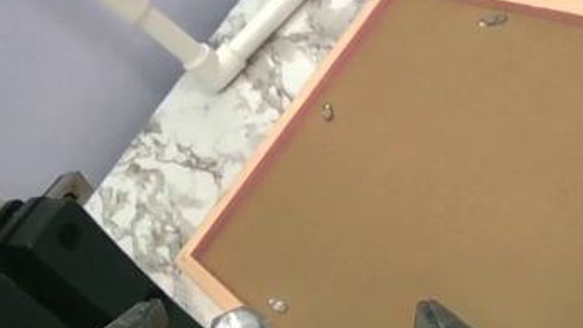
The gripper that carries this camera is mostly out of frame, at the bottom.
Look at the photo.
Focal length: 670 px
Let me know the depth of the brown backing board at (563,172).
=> 423 mm
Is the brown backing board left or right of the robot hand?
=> right
